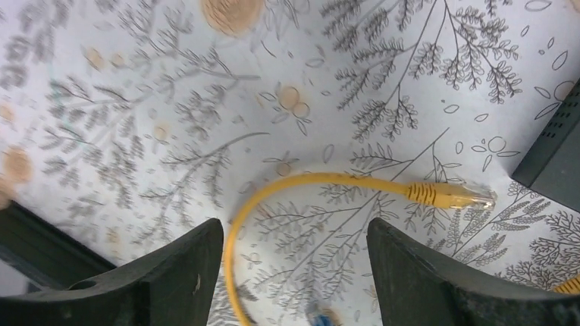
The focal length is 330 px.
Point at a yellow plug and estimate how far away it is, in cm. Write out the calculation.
Location: (441, 195)
Endpoints: (406, 194), (496, 197)
Apparent size = √((496 - 406)² + (197 - 194)²) = 90 px
True size ≈ 4.8 cm
Distance from the camera = focal length × true size / apparent size = 330 × 4.8 / 90 = 17.6 cm
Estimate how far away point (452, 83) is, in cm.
16.6
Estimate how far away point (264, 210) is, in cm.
21.1
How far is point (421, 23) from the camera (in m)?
0.164
